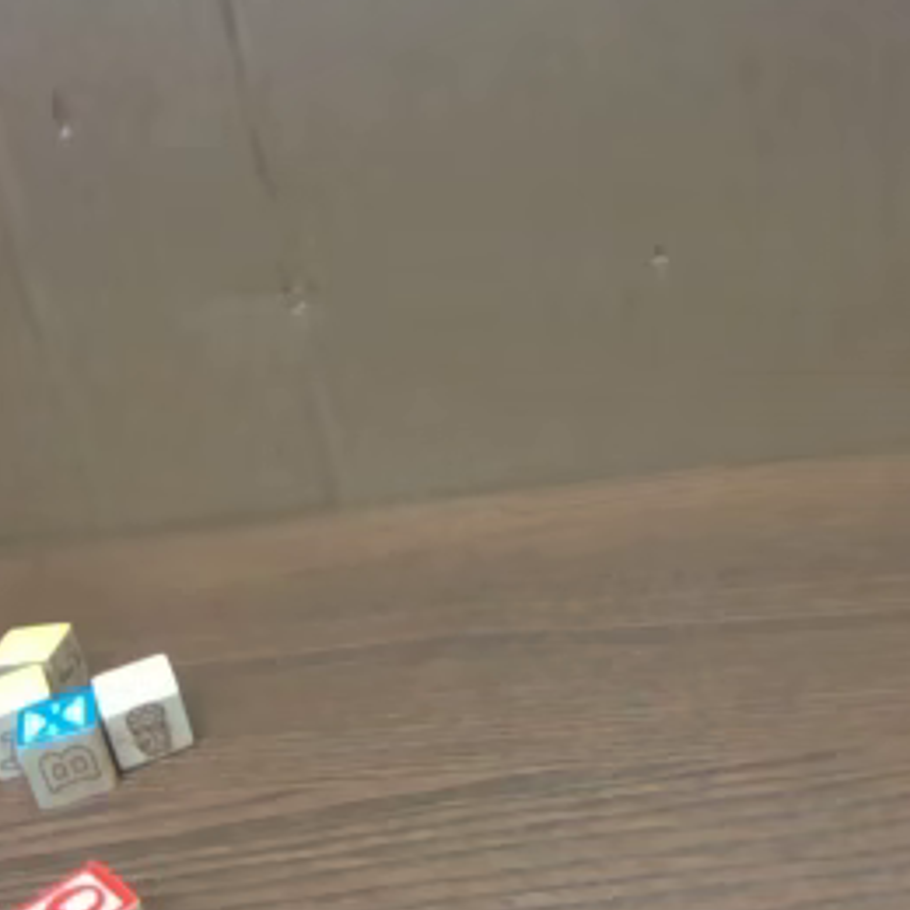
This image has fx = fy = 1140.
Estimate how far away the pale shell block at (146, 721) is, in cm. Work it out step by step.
True size: about 3.8 cm
Edges: (128, 667), (158, 757)
Size in pixels = sqrt((158 - 128)^2 + (757 - 667)^2) = 95 px
Distance from the camera = focal length * true size / size in pixels = 1140 * 3.8 / 95 = 45.6 cm
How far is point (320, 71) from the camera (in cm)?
55.8
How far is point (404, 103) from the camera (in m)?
0.562
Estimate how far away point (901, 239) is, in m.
0.569
